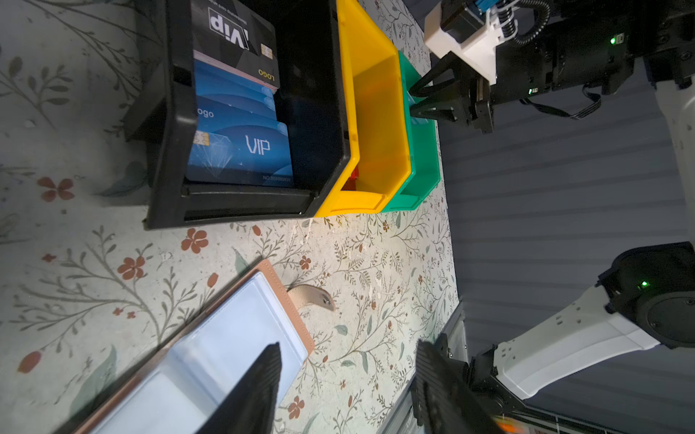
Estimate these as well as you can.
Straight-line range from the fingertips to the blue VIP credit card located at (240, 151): 15cm.
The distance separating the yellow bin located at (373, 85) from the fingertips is 29cm.
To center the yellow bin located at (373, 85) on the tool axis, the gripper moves 4cm right and 9cm up.
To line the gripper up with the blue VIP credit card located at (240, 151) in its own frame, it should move 8cm left and 5cm up.
